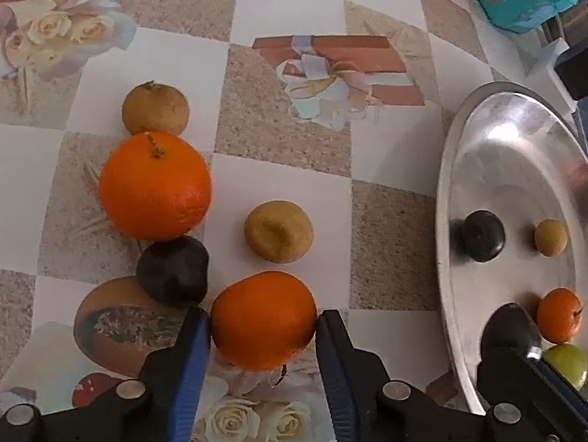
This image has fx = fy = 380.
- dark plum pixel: [173, 269]
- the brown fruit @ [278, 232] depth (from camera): 139 mm.
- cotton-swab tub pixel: Not in this picture.
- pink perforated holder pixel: No pink perforated holder visible.
